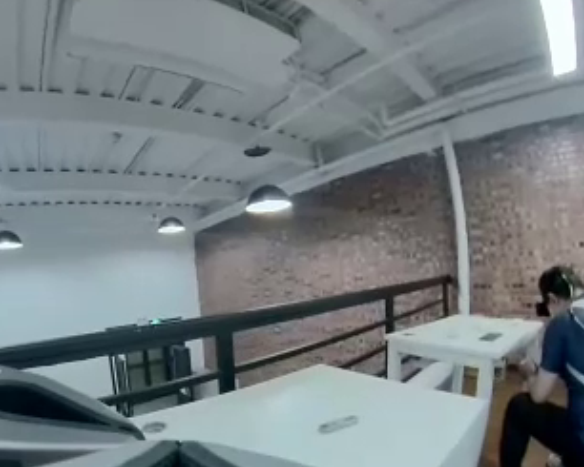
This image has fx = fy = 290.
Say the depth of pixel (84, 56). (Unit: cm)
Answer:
151.1 cm
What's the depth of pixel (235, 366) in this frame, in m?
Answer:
1.102 m
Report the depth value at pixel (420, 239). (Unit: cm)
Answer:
368.0 cm
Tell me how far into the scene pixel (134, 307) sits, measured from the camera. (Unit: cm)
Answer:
555.5 cm
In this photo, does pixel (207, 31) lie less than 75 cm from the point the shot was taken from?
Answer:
no
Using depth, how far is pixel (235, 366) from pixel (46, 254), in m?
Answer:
5.596 m
